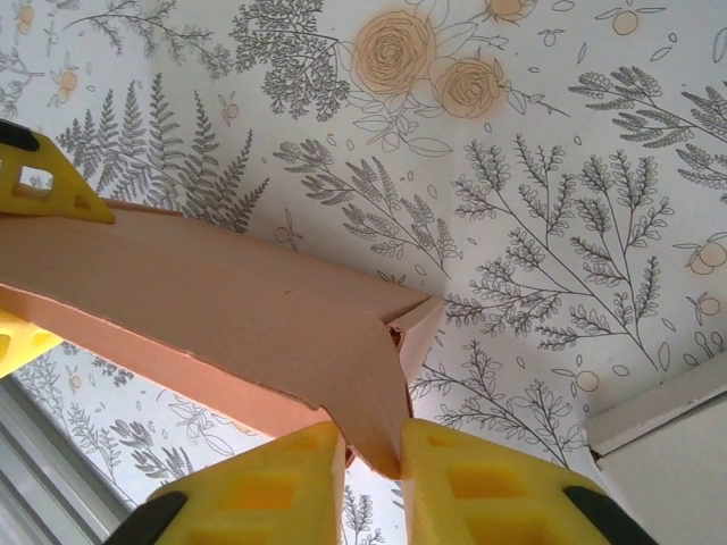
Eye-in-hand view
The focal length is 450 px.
The distance from the camera to the paper box at [284, 340] is 95 millimetres.
In the left-right direction, the paper box at [284, 340] is displaced from the claw by 19 millimetres to the left.
